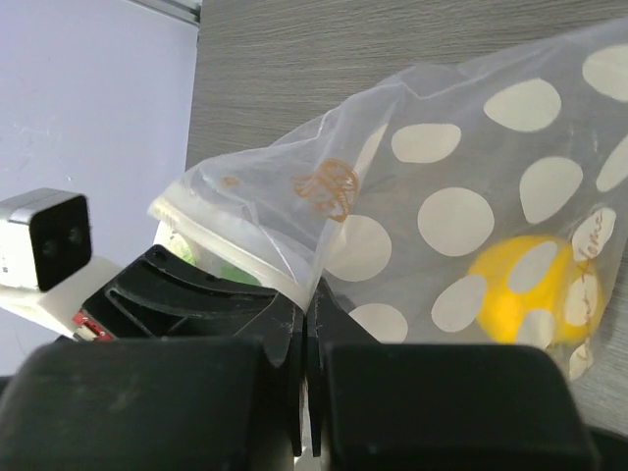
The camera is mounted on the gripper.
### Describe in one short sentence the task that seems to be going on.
Grippers are handling the open edge of a translucent polka-dot bag with a yellow item showing through it.

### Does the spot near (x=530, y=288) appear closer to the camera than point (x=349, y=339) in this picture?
no

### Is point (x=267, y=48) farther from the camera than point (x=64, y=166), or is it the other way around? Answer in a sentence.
For point (x=267, y=48) versus point (x=64, y=166), the deeper object is point (x=64, y=166).

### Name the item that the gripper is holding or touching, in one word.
bag

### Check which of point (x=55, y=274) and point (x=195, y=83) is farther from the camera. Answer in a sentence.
Of point (x=55, y=274) and point (x=195, y=83), the one sitting further away is point (x=195, y=83).

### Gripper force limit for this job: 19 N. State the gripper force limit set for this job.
19 N

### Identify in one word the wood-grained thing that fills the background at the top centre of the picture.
surface

